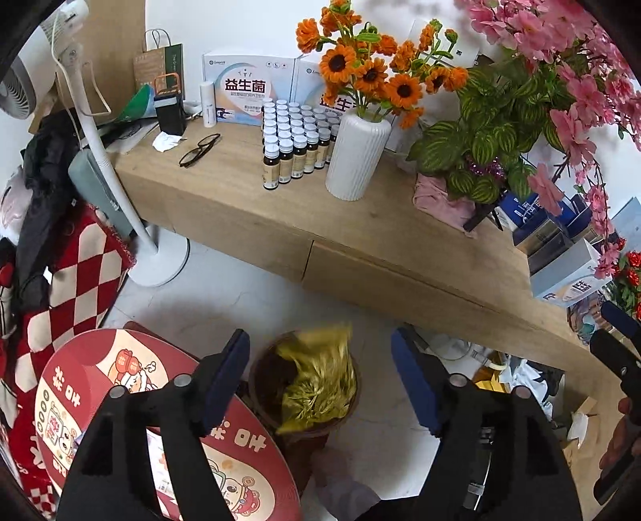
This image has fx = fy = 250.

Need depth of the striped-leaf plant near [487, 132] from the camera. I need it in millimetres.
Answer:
353 mm
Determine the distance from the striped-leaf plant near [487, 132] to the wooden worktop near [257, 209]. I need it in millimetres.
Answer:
507 mm
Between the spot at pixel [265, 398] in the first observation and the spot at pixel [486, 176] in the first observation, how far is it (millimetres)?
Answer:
765 mm
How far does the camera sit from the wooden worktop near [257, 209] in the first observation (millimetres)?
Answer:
490 mm
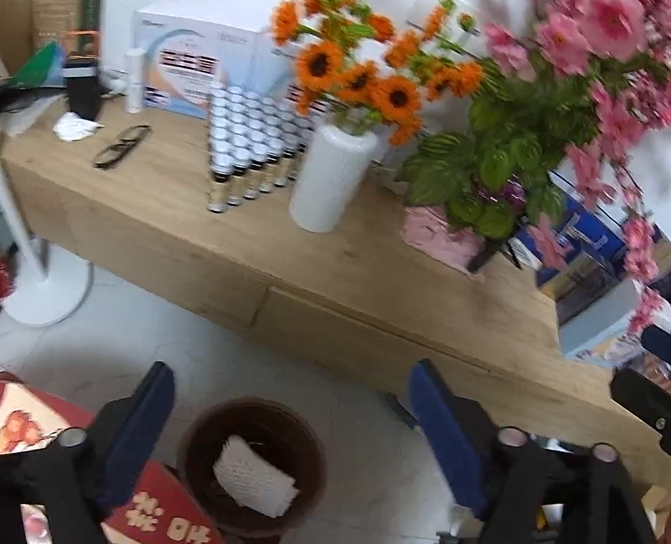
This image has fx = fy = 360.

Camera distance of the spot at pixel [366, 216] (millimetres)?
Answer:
705 mm
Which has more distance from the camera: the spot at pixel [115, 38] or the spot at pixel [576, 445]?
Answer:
the spot at pixel [576, 445]
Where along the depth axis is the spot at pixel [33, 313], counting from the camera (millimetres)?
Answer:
703 mm
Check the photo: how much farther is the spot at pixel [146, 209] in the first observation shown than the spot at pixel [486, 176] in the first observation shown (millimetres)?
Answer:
187 mm
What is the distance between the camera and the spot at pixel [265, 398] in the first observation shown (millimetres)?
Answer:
562 mm
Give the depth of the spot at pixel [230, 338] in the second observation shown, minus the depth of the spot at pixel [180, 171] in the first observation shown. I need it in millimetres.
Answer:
423 mm
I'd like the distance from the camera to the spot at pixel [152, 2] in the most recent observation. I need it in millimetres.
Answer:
571 mm
